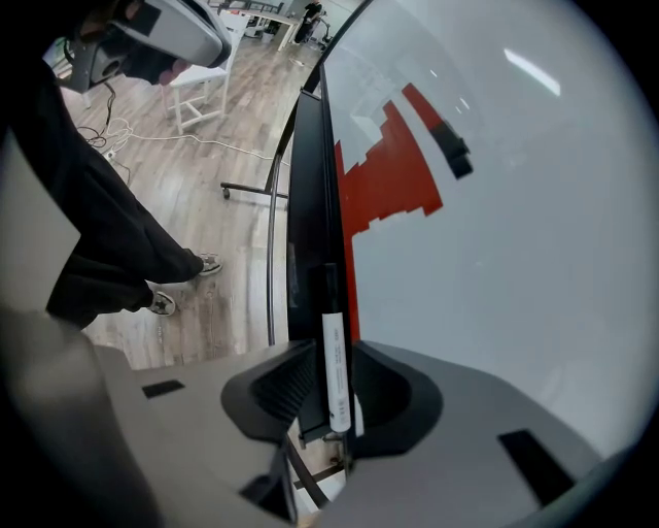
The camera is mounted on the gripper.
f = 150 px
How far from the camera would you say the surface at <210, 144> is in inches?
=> About 32.5in.
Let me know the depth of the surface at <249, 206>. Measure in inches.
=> About 36.7in.
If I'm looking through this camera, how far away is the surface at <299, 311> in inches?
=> About 5.1in.
